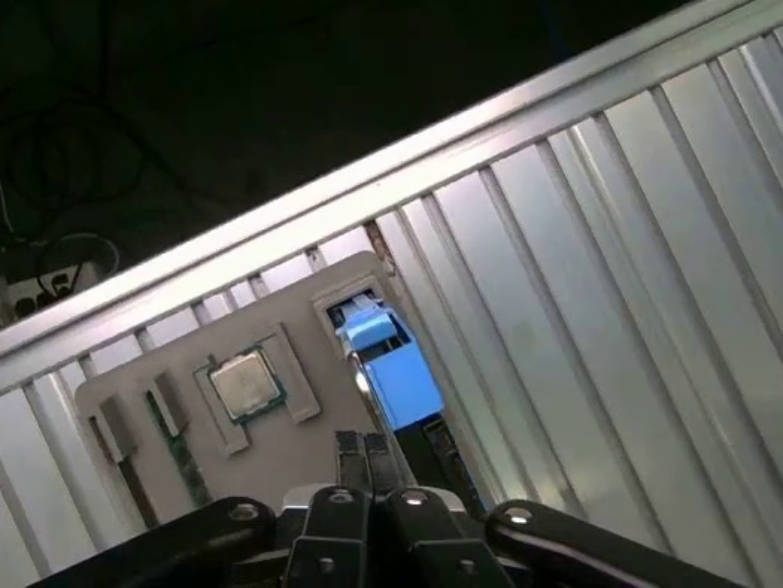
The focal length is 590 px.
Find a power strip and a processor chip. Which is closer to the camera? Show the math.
Power strip: pixel (11, 303), depth ≈ 117.1 cm
Processor chip: pixel (246, 387), depth ≈ 34.8 cm
Depths: 34.8 < 117.1
Closer: processor chip
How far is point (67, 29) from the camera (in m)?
1.21
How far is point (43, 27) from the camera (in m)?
1.21
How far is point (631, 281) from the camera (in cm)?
36.7
